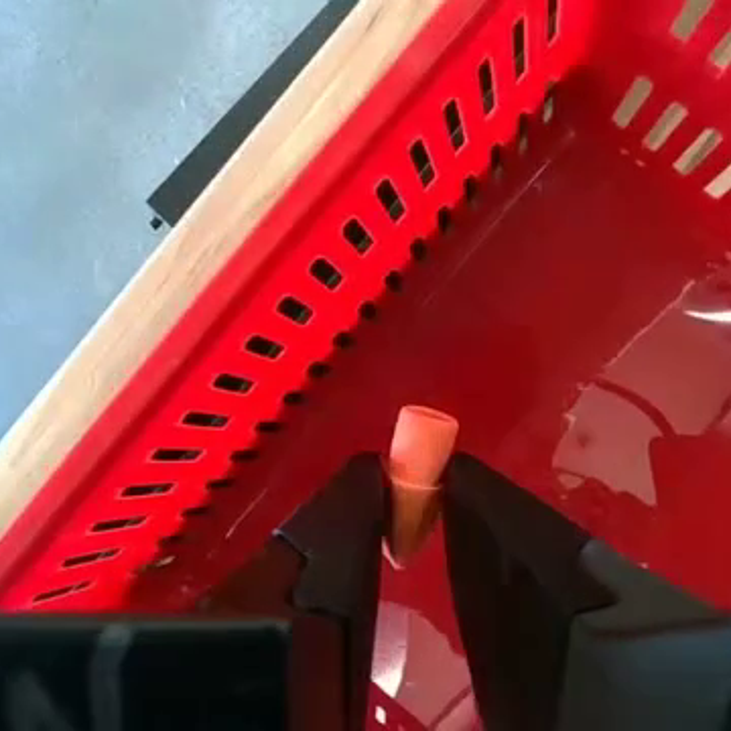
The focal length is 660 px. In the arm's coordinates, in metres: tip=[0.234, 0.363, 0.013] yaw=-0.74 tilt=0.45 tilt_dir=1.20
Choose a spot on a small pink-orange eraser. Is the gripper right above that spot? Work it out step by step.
Small pink-orange eraser: pixel (417, 468)
Spot straight below the gripper: (422, 485)
Offset right in the image ≈ 0.000 m
Offset up in the image ≈ 0.004 m
Image right, in the arm's axes = (cos(yaw), sin(yaw)) = (cos(-0.74), sin(-0.74)) = (0.738, -0.674)
Image up, in the arm's axes = (-sin(yaw), cos(yaw)) = (0.674, 0.738)
Move = offset right * image right + offset up * image up = 0.000 * (0.738, -0.674) + 0.004 * (0.674, 0.738) = (0.003, 0.003) m
New position = tip + move = (0.234, 0.363) + (0.003, 0.003) = (0.237, 0.366) m
Distance to move = sqrt(0.003^2 + 0.003^2) = 0.004 m
Lined up (within 0.02 m)? 0.004 < 0.02, so yes
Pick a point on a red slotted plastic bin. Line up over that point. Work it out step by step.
Red slotted plastic bin: pixel (683, 305)
Spot straight below the gripper: (422, 485)
Offset right in the image ≈ 0.047 m
Offset up in the image ≈ 0.033 m
Image right, in the arm's axes = (cos(yaw), sin(yaw)) = (cos(-0.74), sin(-0.74)) = (0.738, -0.674)
Image up, in the arm's axes = (-sin(yaw), cos(yaw)) = (0.674, 0.738)
Move = offset right * image right + offset up * image up = 0.047 * (0.738, -0.674) + 0.033 * (0.674, 0.738) = (0.057, -0.007) m
New position = tip + move = (0.234, 0.363) + (0.057, -0.007) = (0.291, 0.356) m
Distance to move = sqrt(0.057^2 + (-0.007)^2) = 0.057 m
Lined up to begin with (within 0.02 m)? 0.057 >= 0.02, so no
